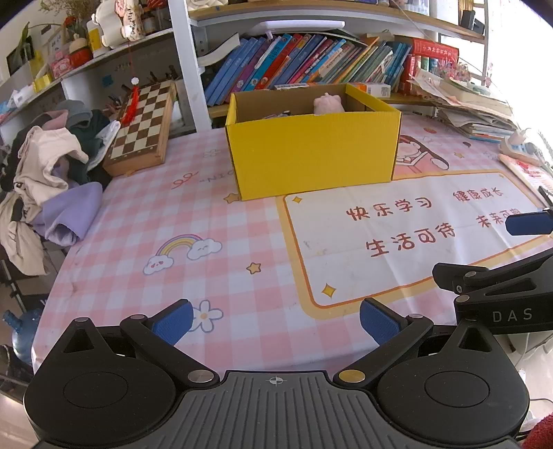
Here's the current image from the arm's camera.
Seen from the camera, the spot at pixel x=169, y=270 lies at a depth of 0.291 m.
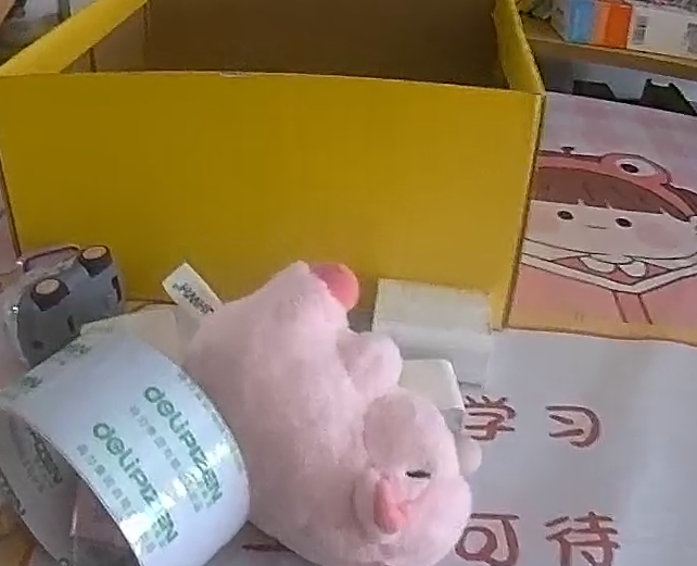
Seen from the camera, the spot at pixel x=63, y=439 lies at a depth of 0.203 m.
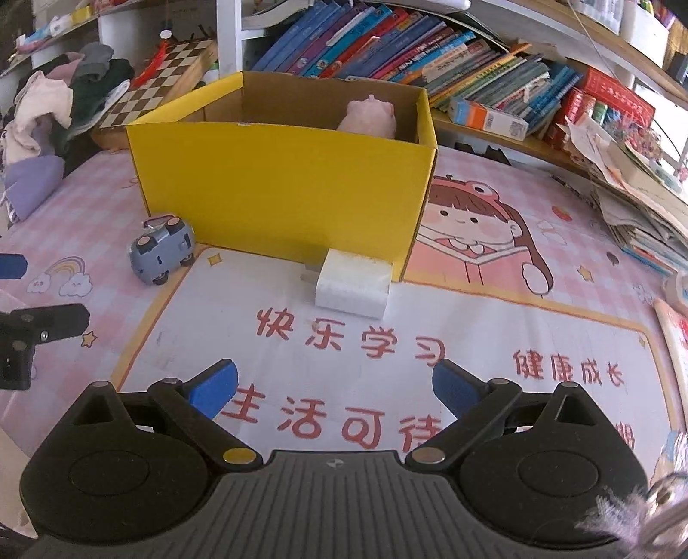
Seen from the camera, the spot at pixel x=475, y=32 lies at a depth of 0.398 m.
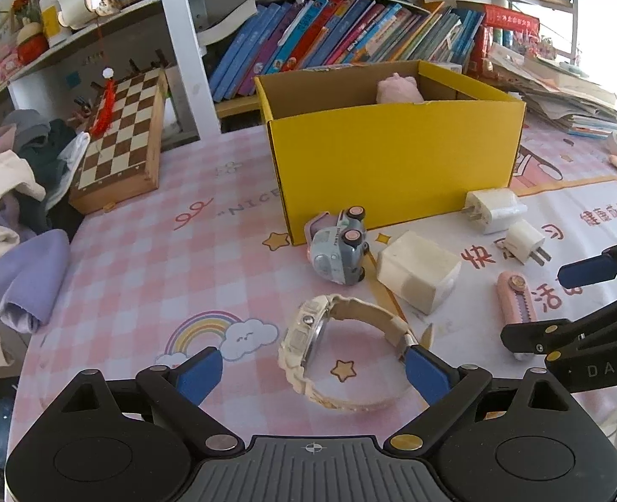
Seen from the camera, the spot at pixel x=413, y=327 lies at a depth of 0.210 m.
